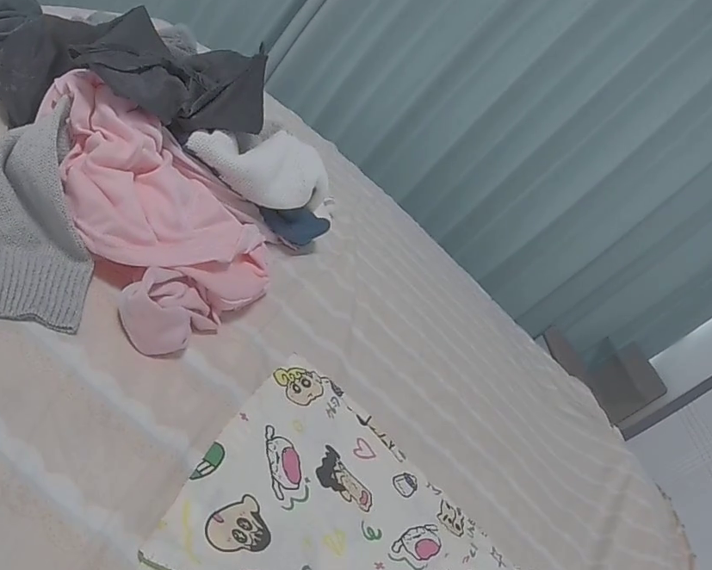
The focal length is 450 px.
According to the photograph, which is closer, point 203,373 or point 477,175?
point 203,373

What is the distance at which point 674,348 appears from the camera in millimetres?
1612

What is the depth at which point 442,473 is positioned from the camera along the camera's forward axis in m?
0.460

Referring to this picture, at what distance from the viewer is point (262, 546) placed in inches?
9.29

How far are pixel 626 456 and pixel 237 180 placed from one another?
1.022 metres

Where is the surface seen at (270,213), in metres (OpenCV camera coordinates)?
(-0.098, -0.087, 0.538)

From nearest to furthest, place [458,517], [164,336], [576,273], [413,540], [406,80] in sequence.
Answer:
[164,336] → [413,540] → [458,517] → [406,80] → [576,273]

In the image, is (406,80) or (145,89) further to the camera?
(406,80)

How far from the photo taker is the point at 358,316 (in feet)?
1.941

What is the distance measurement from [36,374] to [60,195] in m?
0.133

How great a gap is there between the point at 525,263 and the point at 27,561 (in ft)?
5.466

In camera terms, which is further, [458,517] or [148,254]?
[458,517]

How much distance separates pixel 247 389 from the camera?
0.343 metres

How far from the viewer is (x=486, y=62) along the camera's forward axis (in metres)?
1.385

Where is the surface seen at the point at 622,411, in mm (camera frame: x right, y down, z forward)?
(975, 389, 1472)

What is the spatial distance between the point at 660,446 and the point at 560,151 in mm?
991

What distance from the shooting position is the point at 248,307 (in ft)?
1.411

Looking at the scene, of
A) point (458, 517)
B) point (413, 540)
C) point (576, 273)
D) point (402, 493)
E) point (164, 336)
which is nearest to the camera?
point (164, 336)

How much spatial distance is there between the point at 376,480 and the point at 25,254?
33.9 centimetres

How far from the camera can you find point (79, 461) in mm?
205

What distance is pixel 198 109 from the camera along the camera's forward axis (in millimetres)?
389

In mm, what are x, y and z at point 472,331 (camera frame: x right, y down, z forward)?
(242, 90, 935)

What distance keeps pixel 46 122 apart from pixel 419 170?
1.348 m
